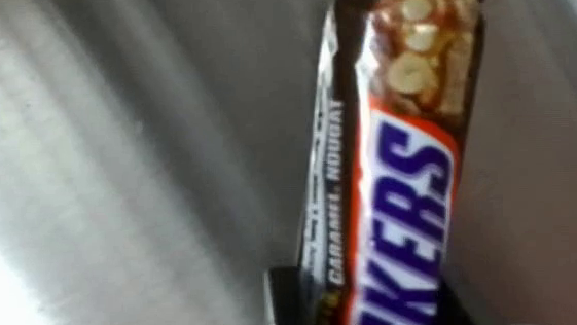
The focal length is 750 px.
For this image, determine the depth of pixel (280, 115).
17.9 cm
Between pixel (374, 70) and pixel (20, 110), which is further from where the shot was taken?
pixel (20, 110)
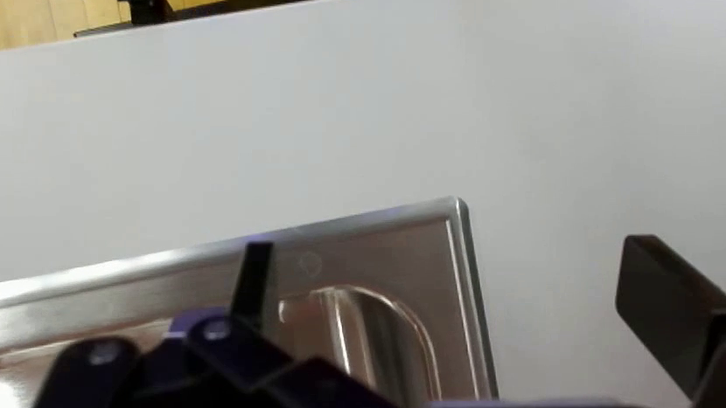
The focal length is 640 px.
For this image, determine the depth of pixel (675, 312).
13.6 cm
